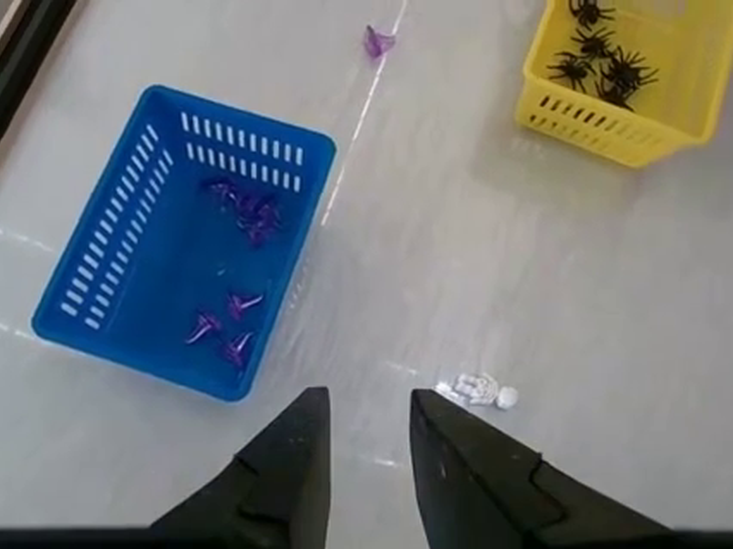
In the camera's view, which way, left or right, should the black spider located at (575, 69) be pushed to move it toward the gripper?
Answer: Left
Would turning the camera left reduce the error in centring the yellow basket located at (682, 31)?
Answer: No
